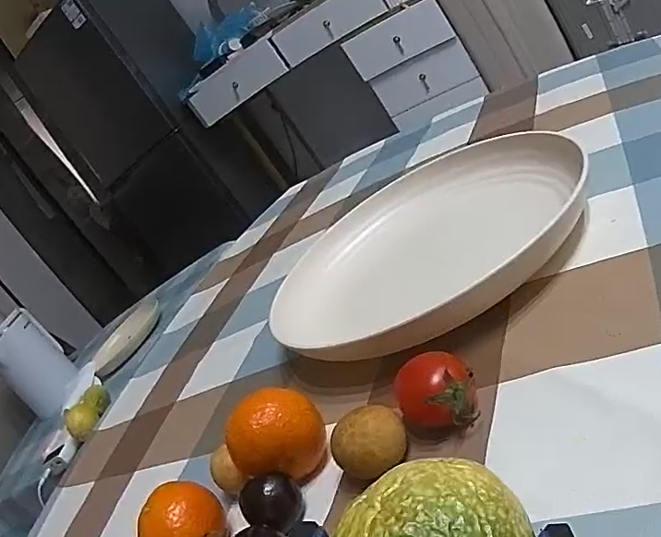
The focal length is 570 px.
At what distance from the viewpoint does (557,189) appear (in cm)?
29.7

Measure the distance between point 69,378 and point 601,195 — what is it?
3.886ft

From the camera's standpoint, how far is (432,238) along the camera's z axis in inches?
13.57

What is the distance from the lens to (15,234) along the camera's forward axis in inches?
116.31

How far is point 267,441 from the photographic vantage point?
0.695ft

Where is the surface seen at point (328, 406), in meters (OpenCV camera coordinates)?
(-0.002, 0.066, 0.267)

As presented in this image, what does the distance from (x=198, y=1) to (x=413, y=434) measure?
2.663 metres

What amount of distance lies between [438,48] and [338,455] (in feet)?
5.916

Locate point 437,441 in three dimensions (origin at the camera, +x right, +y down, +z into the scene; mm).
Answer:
(39, 63, 198)

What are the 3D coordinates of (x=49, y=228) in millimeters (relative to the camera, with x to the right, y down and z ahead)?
(-1556, -295, 2864)

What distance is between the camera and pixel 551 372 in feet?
0.630

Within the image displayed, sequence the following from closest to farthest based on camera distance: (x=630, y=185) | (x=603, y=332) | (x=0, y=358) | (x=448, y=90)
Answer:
(x=603, y=332)
(x=630, y=185)
(x=0, y=358)
(x=448, y=90)

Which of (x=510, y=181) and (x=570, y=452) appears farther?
(x=510, y=181)

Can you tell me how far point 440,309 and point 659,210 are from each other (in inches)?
4.73

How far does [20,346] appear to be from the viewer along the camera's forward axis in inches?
43.83

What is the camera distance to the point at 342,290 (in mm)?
360

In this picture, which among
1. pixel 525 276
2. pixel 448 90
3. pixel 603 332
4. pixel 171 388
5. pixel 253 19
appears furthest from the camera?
pixel 253 19

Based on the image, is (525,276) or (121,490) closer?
(525,276)

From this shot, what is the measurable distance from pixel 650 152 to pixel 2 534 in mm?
1310

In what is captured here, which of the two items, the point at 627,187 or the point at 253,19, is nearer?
the point at 627,187

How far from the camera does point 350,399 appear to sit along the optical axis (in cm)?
25.9

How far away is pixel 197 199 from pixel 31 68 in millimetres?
1053

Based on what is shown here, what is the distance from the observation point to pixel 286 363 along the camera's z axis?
33.5cm
